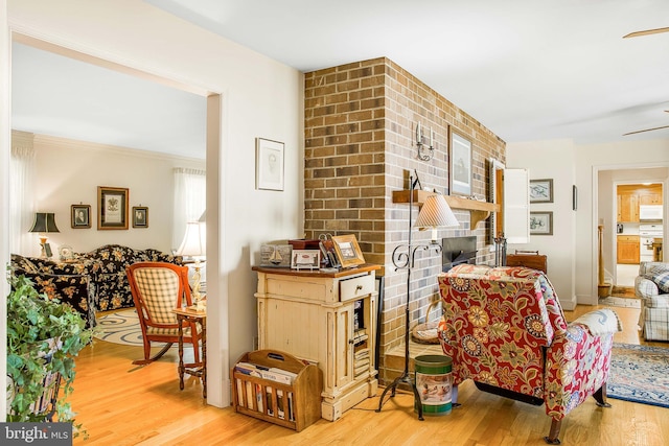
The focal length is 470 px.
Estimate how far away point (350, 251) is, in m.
3.15
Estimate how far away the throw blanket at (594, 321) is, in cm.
282.8
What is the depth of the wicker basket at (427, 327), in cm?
374.7
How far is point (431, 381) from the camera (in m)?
2.91
